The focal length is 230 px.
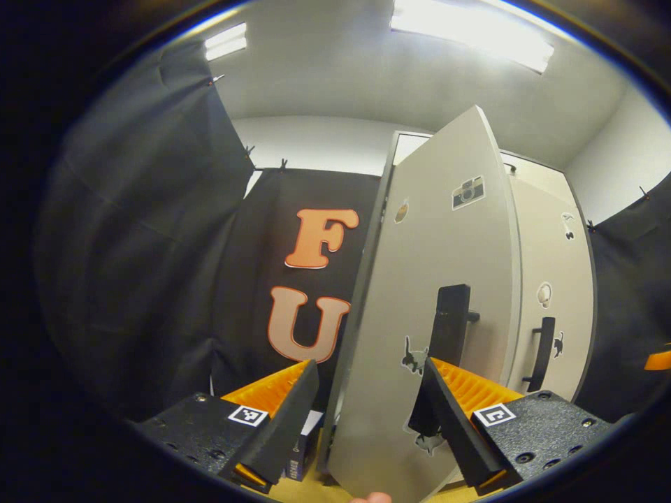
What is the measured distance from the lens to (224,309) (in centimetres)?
78.1

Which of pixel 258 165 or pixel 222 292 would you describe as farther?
pixel 258 165

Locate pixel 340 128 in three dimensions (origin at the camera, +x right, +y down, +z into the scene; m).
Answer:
(-0.007, -1.031, 1.433)

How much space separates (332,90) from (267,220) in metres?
1.364

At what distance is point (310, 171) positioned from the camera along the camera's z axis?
3.505 feet

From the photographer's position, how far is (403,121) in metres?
1.496

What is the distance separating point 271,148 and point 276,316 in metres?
1.387

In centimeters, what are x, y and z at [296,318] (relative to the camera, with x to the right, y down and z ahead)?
(-15.5, 28.4, 79.8)

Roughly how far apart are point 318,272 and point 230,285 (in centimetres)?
36.6

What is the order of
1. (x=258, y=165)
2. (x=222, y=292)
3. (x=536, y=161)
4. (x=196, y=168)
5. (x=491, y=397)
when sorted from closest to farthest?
1. (x=491, y=397)
2. (x=536, y=161)
3. (x=196, y=168)
4. (x=222, y=292)
5. (x=258, y=165)

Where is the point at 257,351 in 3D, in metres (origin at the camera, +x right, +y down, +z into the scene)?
(-0.337, 0.456, 0.796)

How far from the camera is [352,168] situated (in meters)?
1.184

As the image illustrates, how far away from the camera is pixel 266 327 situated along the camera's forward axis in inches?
32.03

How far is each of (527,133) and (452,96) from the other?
2.263ft

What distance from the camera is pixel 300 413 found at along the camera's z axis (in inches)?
3.65

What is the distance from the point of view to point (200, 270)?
2.380 ft

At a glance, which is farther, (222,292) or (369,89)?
(369,89)

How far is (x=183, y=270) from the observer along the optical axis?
2.078 feet

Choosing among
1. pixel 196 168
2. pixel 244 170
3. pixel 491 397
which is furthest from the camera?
pixel 244 170

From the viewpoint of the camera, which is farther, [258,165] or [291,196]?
[258,165]

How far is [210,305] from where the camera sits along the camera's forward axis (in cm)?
74.3

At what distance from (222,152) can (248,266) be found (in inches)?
21.42

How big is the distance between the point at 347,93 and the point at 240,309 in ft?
5.922
